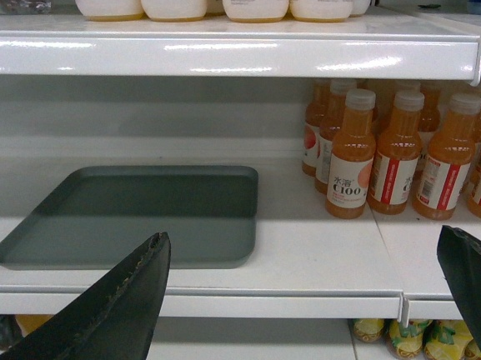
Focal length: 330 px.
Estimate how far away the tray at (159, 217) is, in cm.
50.6
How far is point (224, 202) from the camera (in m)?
0.56
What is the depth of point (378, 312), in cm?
40.8
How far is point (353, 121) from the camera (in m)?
0.47
